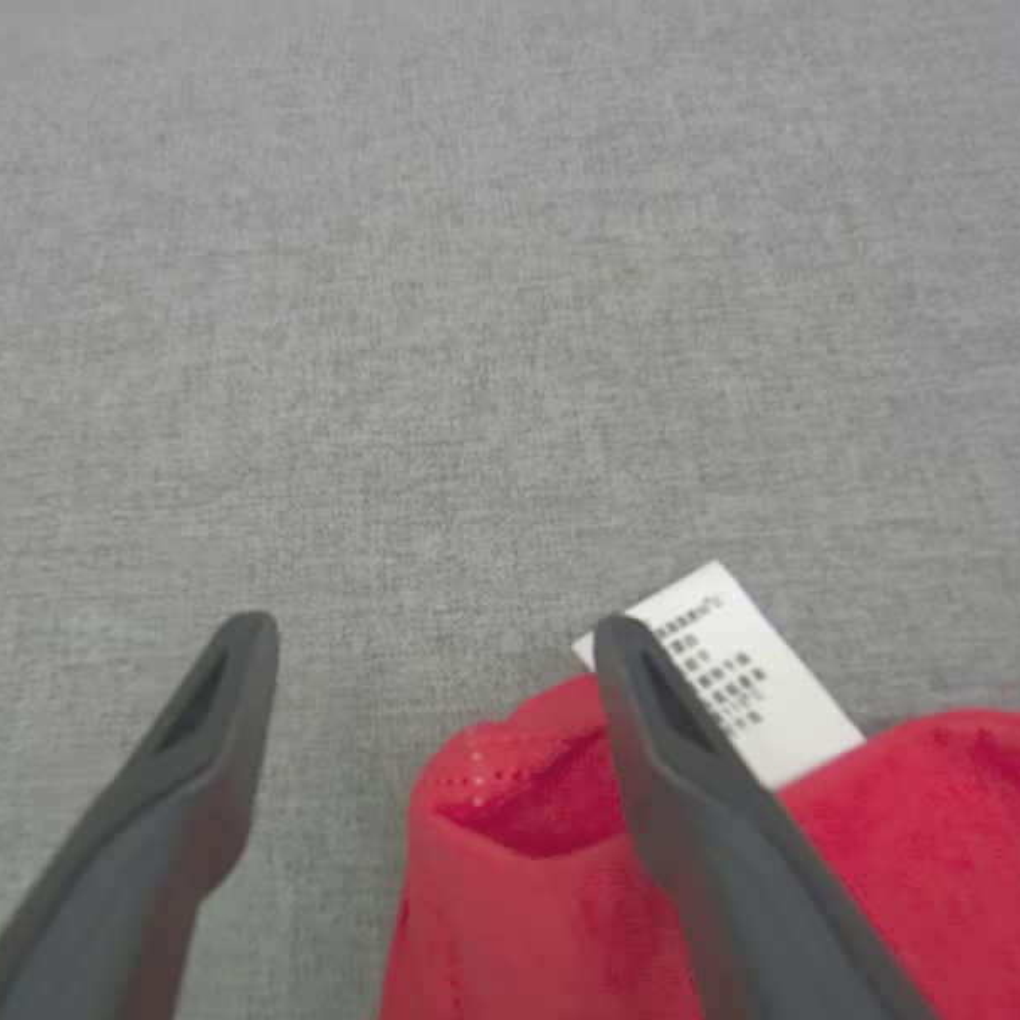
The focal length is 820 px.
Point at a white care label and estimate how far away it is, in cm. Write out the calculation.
Location: (751, 674)
Edge pixels: (672, 583), (818, 766)
Span in the image = sqrt((818 - 672)**2 + (766 - 583)**2) = 234 px
True span ~ 3.2 cm
Depth = focal length * true span / span in the image = 820 * 3.2 / 234 = 11.2 cm
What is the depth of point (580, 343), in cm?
15.3
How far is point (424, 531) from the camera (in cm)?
14.0
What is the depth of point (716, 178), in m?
0.168
